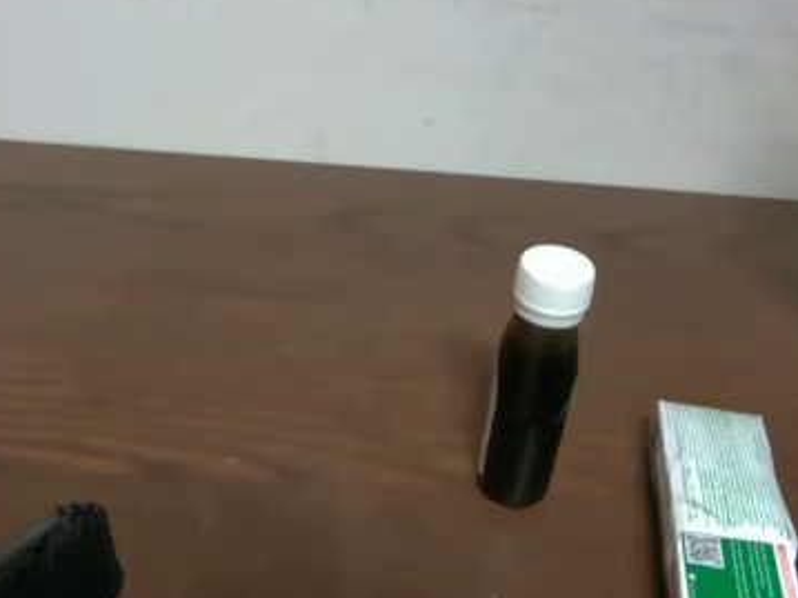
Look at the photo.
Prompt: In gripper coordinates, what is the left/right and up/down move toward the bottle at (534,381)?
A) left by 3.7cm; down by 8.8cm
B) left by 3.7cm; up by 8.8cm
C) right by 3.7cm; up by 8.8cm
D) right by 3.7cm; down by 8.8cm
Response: D) right by 3.7cm; down by 8.8cm

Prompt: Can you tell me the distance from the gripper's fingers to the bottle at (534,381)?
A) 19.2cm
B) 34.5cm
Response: A) 19.2cm

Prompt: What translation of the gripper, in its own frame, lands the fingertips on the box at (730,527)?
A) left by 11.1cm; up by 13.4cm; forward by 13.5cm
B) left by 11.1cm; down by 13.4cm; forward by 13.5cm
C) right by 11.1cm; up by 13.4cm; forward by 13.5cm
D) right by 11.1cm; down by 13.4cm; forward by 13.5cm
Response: D) right by 11.1cm; down by 13.4cm; forward by 13.5cm

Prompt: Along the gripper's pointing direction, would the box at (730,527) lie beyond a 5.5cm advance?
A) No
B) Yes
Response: B) Yes

